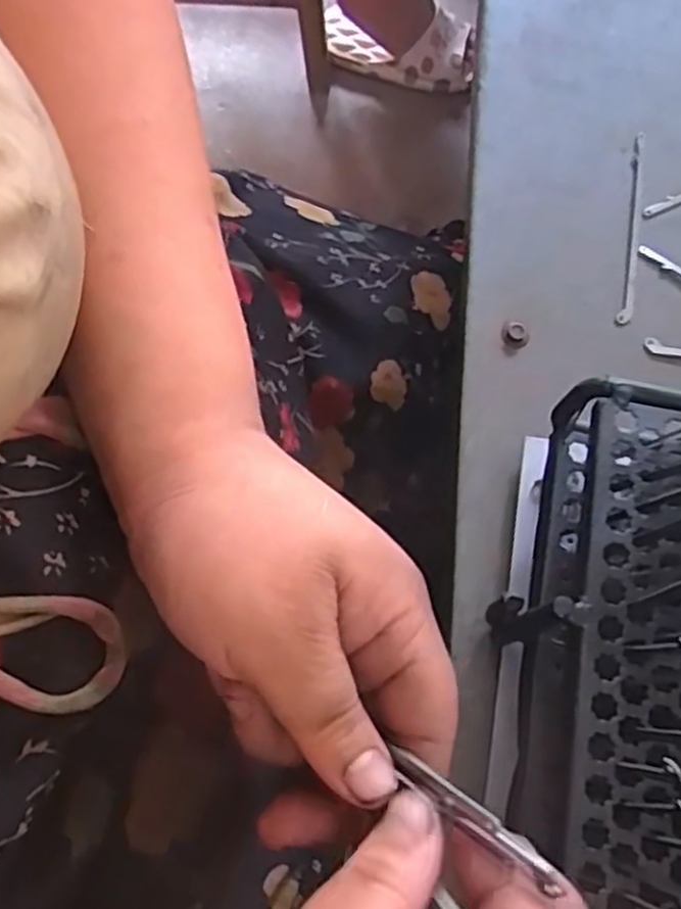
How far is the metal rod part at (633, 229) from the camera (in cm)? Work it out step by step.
Endpoints: (643, 132), (623, 326)
Real span ≈ 9.9 cm
Apparent span = sqrt((643 - 623)^2 + (326 - 132)^2) = 195 px
Focal length ≈ 750 px
Distance from the camera = focal length * real span / apparent span = 750 * 9.9 / 195 = 38.1 cm
